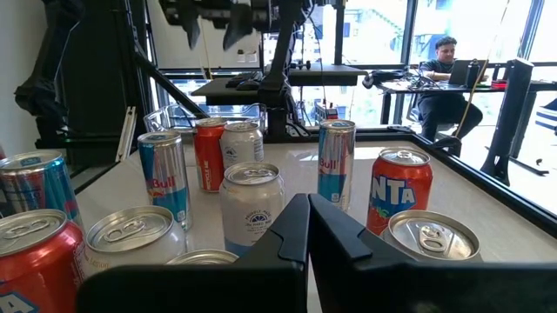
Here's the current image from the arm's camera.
Distance to the camera of the silver can seen at x=137, y=236, compared with the red soda can seen at x=210, y=126: closer.
versus the red soda can seen at x=210, y=126, the blue can seen at x=36, y=182 in camera depth: closer
Direction to move the gripper sideways, away from the red soda can seen at x=210, y=126: right.
In image terms, the vertical direction the silver can seen at x=137, y=236 must move to reach the blue can seen at x=36, y=182 is up.
With the blue can seen at x=36, y=182 as the reference, the red soda can seen at x=210, y=126 lies to the right in the picture.
